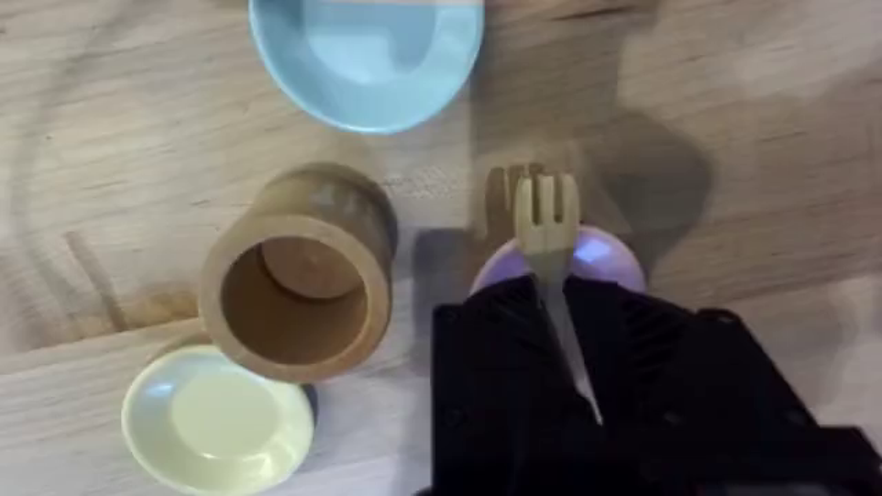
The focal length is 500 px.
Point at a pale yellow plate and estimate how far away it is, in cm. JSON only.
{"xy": [218, 422], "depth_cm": 22.6}
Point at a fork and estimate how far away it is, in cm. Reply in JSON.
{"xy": [549, 237], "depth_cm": 21.0}
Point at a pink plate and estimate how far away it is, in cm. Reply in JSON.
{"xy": [604, 258], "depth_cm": 21.1}
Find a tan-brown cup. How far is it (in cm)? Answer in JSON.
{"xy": [295, 280], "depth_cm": 20.0}
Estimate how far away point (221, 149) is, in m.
0.19
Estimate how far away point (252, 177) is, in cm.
19.6
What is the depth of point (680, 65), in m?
0.20
